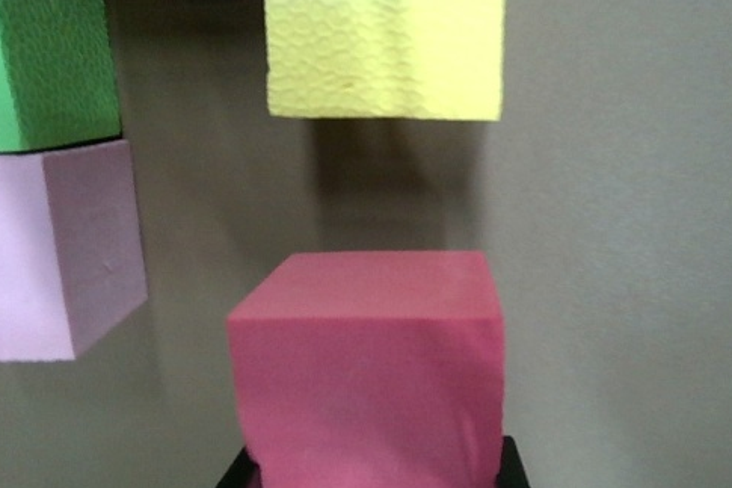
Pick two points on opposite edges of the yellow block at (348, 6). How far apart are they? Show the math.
Real size ≈ 5.8 cm
Edges: (264, 6), (504, 6)
Size in pixels = 504 − 264 = 240 px
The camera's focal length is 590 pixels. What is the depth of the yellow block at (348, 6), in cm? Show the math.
Distance from the camera = focal length × real size ÷ size in pixels = 590 × 5.8 ÷ 240 = 14.3 cm
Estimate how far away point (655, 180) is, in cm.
20.5
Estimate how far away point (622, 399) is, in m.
0.230
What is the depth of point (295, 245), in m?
0.223
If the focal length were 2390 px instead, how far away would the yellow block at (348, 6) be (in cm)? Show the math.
Distance from the camera = focal length × real size ÷ size in pixels = 2390 × 5.8 ÷ 240 = 57.8 cm
